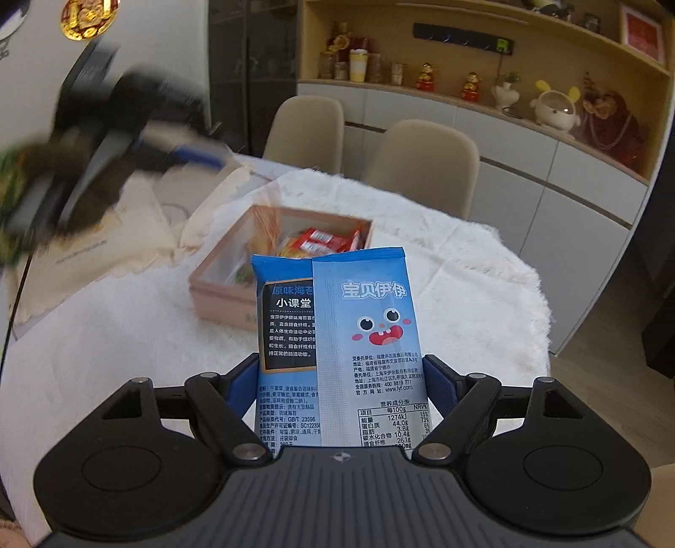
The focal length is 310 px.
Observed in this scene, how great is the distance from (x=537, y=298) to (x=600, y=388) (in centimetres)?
132.8

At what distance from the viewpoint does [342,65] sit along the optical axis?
1.335 metres

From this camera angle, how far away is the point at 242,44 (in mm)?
1419

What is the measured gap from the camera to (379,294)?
145mm

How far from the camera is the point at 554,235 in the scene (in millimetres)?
1048

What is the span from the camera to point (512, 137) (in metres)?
0.968

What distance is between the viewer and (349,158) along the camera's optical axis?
1446mm

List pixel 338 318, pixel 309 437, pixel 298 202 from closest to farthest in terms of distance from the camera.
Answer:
1. pixel 309 437
2. pixel 338 318
3. pixel 298 202

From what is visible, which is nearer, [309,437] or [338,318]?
[309,437]

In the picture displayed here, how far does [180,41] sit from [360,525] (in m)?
2.333

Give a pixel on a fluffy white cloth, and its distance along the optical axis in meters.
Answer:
(464, 287), 0.452 meters

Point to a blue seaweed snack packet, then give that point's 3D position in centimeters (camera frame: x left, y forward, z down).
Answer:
(338, 337), at (0.2, 13.3, 2.2)

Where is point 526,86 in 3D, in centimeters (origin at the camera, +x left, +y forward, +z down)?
(-79.4, 98.0, -86.9)

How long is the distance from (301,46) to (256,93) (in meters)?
0.461

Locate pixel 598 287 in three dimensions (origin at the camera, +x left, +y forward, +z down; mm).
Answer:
(-1078, 999, 1)

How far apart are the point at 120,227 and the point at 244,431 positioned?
1.752 feet

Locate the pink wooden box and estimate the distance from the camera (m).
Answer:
(220,295), 0.342 m

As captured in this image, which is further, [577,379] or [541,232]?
[577,379]

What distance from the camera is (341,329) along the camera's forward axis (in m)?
0.135

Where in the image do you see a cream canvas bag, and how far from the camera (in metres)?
[106, 236], 0.424 metres

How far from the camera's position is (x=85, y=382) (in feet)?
0.922
